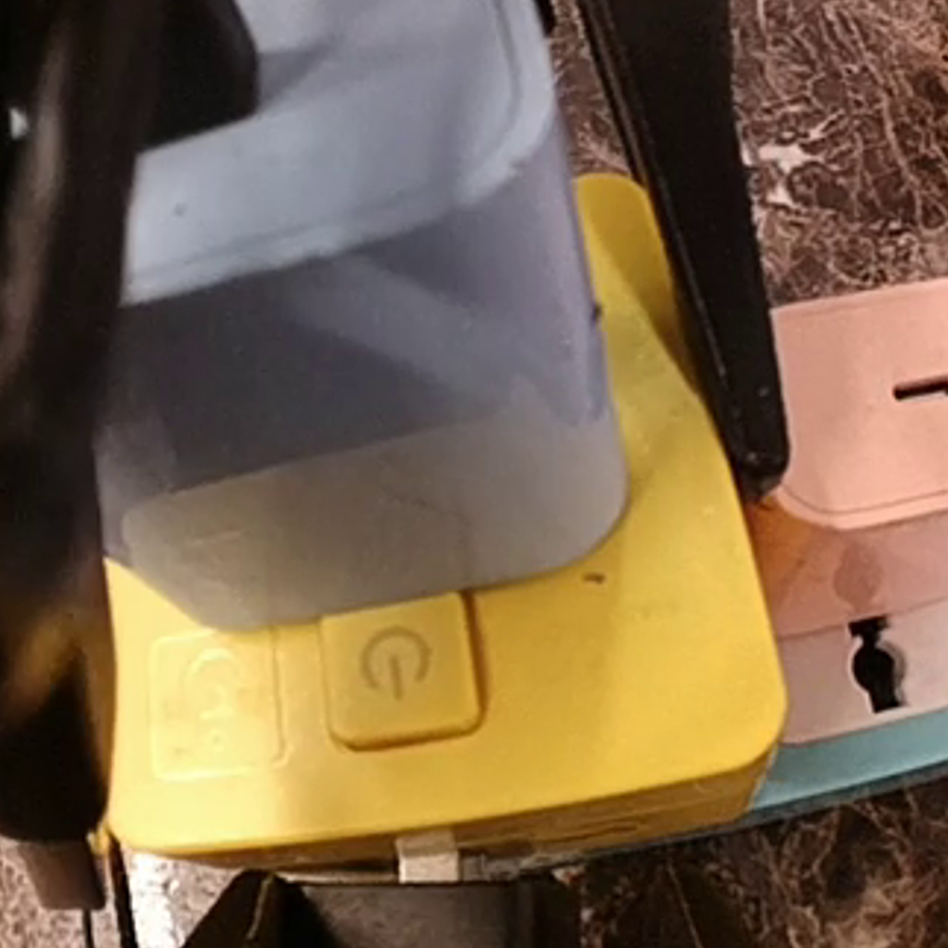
Input: Suppose the gripper grabbed at its current spot and missed the pink adapter; from the camera's view, was the pink adapter to the left or right of the miss?
(A) left
(B) right
Output: (B)
Input: If this photo were mirrored left to right, would the pink adapter end up on the left half?
(A) yes
(B) no
Output: (A)
